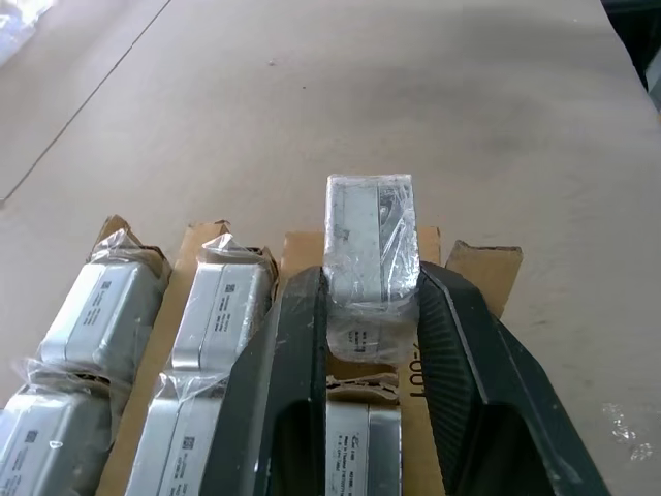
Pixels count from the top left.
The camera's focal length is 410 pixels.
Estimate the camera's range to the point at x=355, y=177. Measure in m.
0.107 meters
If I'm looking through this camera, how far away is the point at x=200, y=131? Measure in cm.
24.6 centimeters
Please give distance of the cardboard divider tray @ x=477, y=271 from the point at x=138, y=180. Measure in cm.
18.7 centimeters
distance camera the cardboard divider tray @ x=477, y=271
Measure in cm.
13.0 centimeters
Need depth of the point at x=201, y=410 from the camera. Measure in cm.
11.0 centimeters
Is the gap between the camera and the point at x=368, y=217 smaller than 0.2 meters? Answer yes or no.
Yes
